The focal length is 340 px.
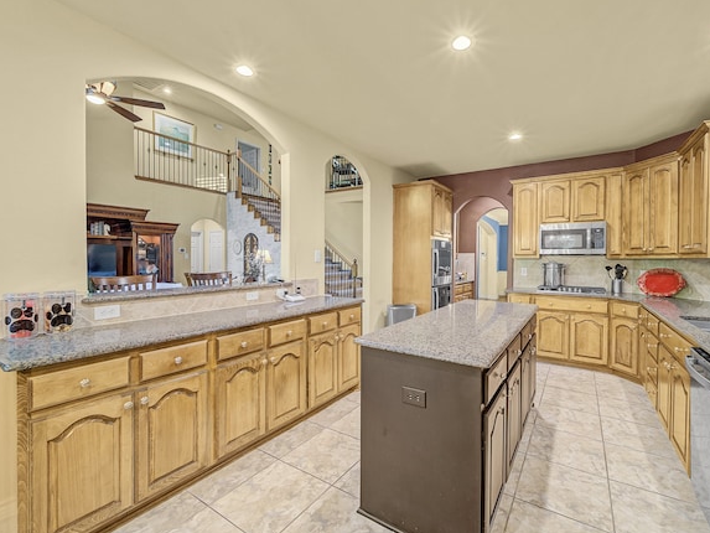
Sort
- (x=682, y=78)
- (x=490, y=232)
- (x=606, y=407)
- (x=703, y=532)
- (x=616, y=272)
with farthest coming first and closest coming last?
(x=490, y=232) → (x=616, y=272) → (x=606, y=407) → (x=682, y=78) → (x=703, y=532)

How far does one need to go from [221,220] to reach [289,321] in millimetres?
6628

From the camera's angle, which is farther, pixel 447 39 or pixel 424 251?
pixel 424 251

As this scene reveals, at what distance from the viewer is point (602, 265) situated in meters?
4.29

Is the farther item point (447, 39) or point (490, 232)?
point (490, 232)

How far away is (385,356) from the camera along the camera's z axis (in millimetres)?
1688

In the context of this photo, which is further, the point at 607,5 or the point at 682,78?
the point at 682,78

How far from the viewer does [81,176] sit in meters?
2.06

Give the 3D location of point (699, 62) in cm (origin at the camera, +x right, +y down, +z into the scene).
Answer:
(244, -144, 225)

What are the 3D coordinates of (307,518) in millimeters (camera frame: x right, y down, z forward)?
(-240, 1316, 1789)

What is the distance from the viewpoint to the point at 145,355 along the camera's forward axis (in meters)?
1.78

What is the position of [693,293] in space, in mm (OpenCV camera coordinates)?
(3645, 285, 3453)

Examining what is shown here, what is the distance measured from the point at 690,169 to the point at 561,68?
1729 millimetres

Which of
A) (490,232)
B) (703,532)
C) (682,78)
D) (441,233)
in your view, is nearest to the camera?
(703,532)

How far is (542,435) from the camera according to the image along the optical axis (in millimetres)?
2551

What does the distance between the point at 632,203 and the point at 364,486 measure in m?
4.19

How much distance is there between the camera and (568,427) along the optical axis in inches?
105

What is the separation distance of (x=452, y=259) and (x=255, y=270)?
131 inches

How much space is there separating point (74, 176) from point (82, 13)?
38.2 inches

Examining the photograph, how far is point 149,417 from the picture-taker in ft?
5.90

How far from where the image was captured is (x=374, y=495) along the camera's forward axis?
176cm

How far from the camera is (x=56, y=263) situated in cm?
197

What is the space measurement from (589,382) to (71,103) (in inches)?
196
